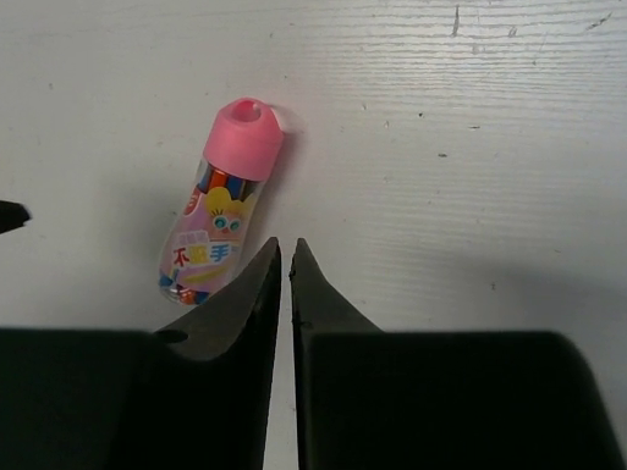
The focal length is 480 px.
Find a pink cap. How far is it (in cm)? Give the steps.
Pixel: (246, 138)
Opposite edges: (232, 173), (260, 101)
Apparent span = √((260 - 232)² + (173 - 101)²) = 77 px
Actual span ≈ 4.6 cm
Distance = focal length × actual span / apparent span = 480 × 4.6 / 77 = 28.7 cm
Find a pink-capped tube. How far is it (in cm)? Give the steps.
Pixel: (204, 242)
Opposite edges: (183, 302), (258, 100)
Apparent span = √((258 - 183)² + (302 - 100)²) = 215 px
Actual span ≈ 13.3 cm
Distance = focal length × actual span / apparent span = 480 × 13.3 / 215 = 29.7 cm
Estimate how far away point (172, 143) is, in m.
0.342
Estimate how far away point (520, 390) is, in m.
0.031
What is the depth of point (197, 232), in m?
0.287
